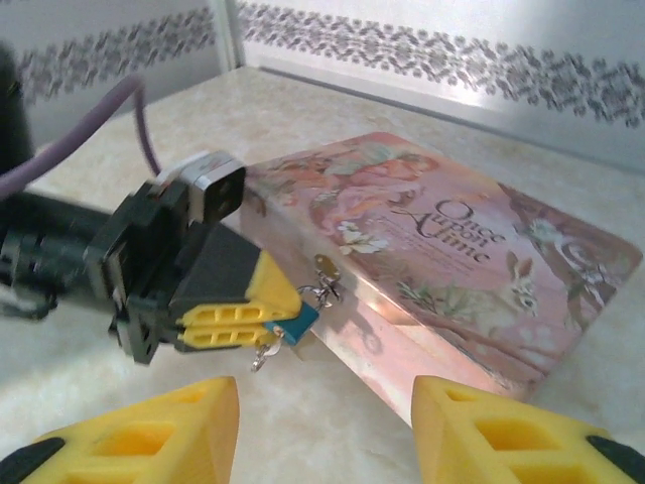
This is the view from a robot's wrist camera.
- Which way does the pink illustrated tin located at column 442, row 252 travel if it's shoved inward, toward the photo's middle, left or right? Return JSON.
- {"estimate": "left"}
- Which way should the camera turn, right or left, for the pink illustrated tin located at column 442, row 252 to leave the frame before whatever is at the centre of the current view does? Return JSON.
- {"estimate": "left"}
